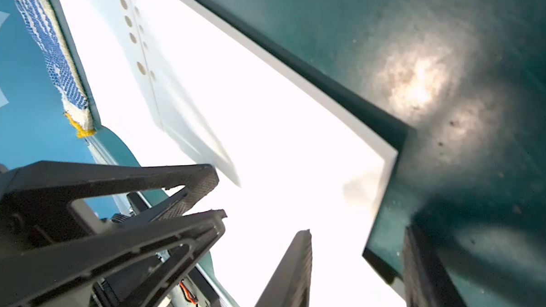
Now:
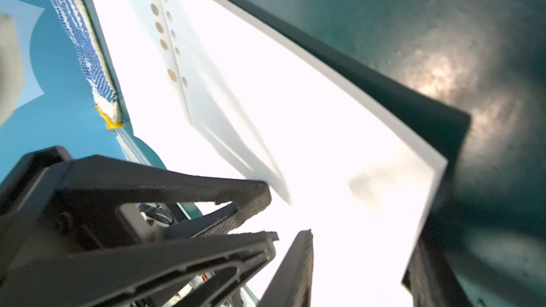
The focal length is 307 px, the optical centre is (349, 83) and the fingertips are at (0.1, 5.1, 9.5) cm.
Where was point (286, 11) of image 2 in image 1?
[249, 10]
